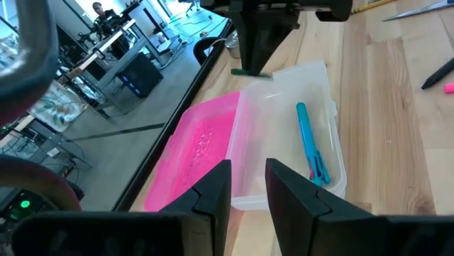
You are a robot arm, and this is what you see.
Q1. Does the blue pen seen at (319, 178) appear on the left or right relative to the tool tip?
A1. right

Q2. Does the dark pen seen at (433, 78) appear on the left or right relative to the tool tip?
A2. right

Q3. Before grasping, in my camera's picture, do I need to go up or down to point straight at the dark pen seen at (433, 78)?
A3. up

